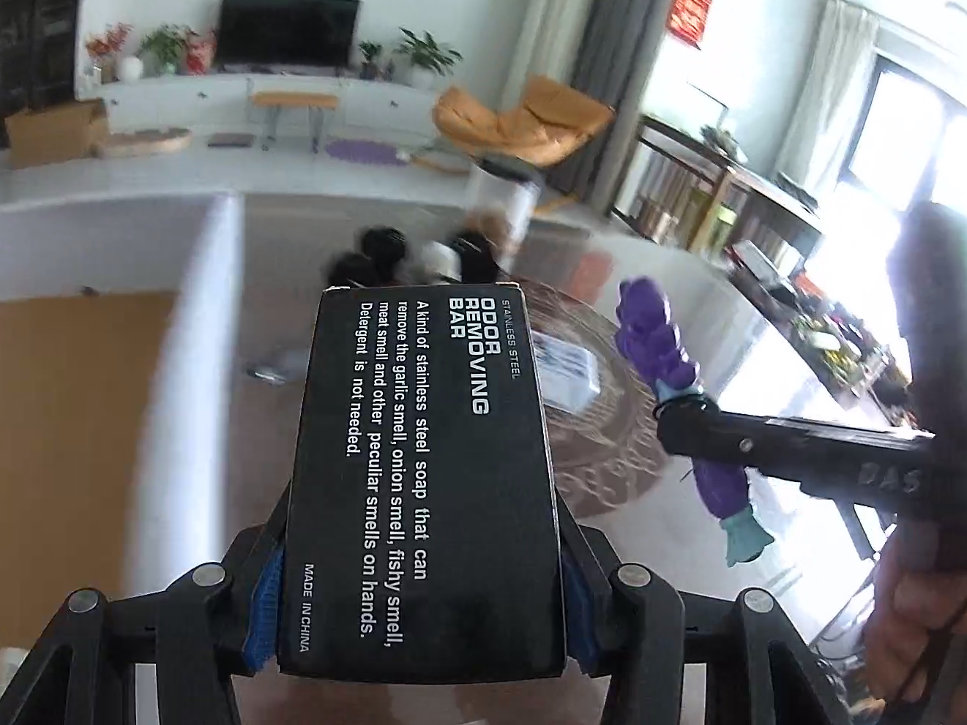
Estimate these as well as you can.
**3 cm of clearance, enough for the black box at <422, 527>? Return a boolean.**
false

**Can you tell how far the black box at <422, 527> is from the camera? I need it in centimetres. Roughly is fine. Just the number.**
9

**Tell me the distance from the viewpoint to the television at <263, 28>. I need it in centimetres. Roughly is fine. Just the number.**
203

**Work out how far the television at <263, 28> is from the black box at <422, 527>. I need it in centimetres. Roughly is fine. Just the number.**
302

